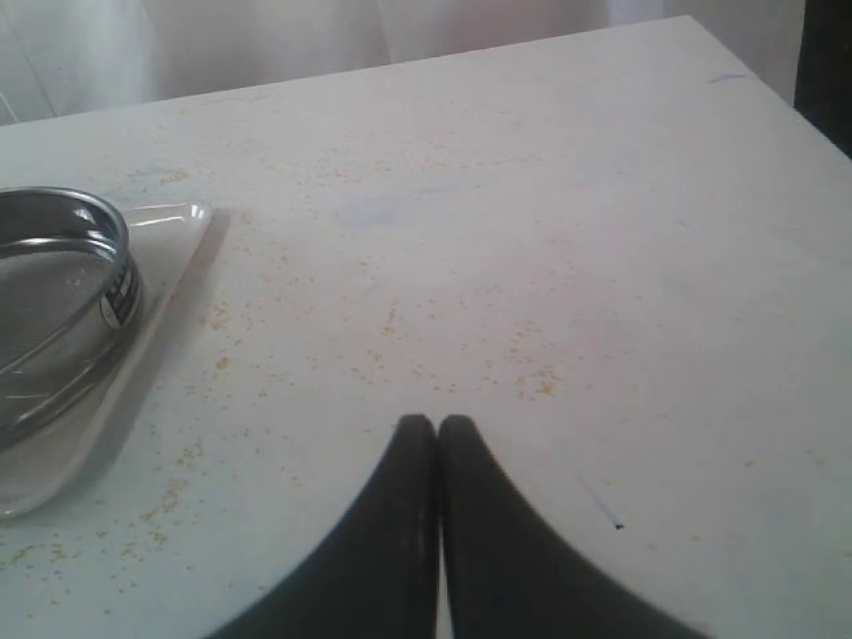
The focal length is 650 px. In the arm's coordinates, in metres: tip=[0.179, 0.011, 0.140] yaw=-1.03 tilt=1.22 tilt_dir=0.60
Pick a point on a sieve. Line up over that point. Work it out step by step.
Sieve: at (69, 273)
Where the gripper would land: below the picture
Error right in the picture ≈ -0.258 m
Error up in the picture ≈ 0.275 m
Picture right, in the arm's axes = (cos(yaw), sin(yaw)) = (cos(-1.03), sin(-1.03)) = (0.515, -0.857)
Picture up, in the arm's axes = (-sin(yaw), cos(yaw)) = (0.857, 0.515)
Move = error right × picture right + error up × picture up = -0.258 × (0.515, -0.857) + 0.275 × (0.857, 0.515) = (0.103, 0.363) m
Goal = tip + move = (0.179, 0.011) + (0.103, 0.363) = (0.282, 0.374) m
Distance to move = √(0.103² + 0.363²) = 0.377 m
Already lined up (within 0.02 m)? 0.377 ≥ 0.02, so no
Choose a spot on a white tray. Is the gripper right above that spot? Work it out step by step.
White tray: at (40, 465)
Where the gripper would land: below the picture
Error right in the picture ≈ -0.211 m
Error up in the picture ≈ 0.123 m
Picture right, in the arm's axes = (cos(yaw), sin(yaw)) = (cos(-1.03), sin(-1.03)) = (0.515, -0.857)
Picture up, in the arm's axes = (-sin(yaw), cos(yaw)) = (0.857, 0.515)
Move = error right × picture right + error up × picture up = -0.211 × (0.515, -0.857) + 0.123 × (0.857, 0.515) = (-0.003, 0.244) m
Goal = tip + move = (0.179, 0.011) + (-0.003, 0.244) = (0.176, 0.255) m
Distance to move = √((-0.003)² + 0.244²) = 0.244 m
Lined up (within 0.02 m)? 0.244 ≥ 0.02, so no
